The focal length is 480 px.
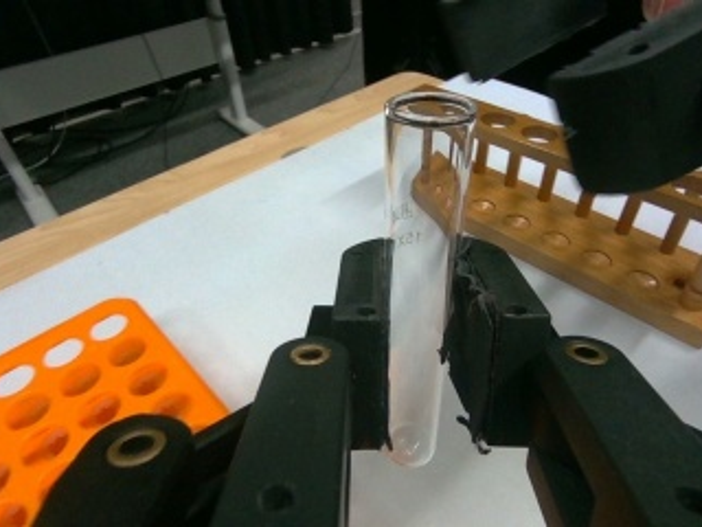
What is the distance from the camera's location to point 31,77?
1404 millimetres

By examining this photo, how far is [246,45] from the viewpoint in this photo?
7.219ft

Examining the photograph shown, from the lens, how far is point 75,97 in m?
1.505

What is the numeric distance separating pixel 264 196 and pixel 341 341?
34.8 cm

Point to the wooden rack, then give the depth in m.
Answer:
(613, 225), 0.330 m

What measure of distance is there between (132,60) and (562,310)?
1635mm

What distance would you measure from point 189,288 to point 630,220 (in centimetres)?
30.4

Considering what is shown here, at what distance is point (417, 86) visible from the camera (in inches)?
23.31

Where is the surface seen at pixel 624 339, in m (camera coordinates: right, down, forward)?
(0.163, 0.045, 0.276)

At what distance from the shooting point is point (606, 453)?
51 millimetres

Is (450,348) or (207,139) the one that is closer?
(450,348)

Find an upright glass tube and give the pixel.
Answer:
(420,264)

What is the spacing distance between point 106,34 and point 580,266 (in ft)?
6.420

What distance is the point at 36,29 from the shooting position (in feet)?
5.143

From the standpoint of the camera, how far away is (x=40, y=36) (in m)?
1.586

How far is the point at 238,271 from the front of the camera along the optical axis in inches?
13.45

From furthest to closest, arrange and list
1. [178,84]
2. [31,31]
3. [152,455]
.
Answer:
[178,84]
[31,31]
[152,455]

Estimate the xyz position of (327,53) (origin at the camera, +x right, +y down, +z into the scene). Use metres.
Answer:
(-0.114, -1.055, 2.404)

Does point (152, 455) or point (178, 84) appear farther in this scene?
point (178, 84)
